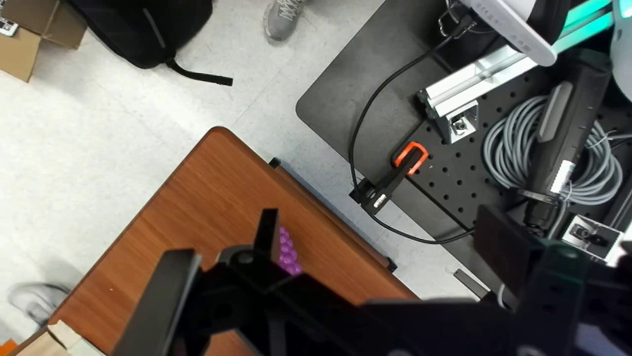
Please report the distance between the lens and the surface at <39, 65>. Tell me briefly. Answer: The surface at <39, 65> sits 49.2 in from the camera.
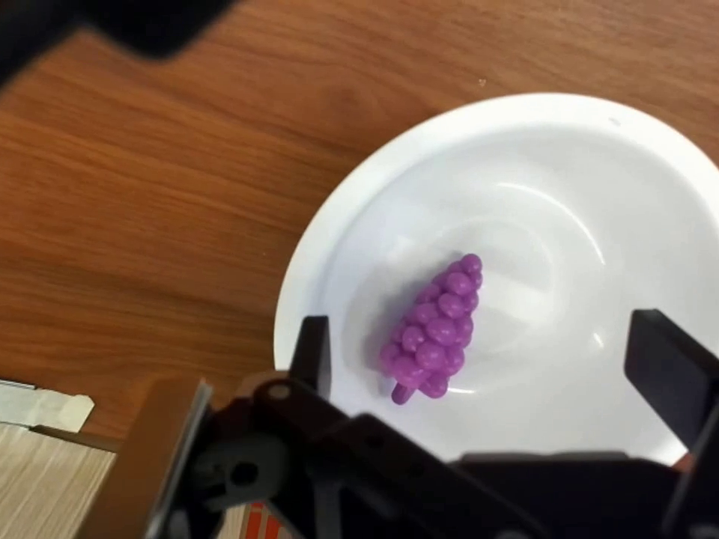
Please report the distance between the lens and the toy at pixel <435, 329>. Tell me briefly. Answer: The toy at pixel <435, 329> sits 10.6 in from the camera.
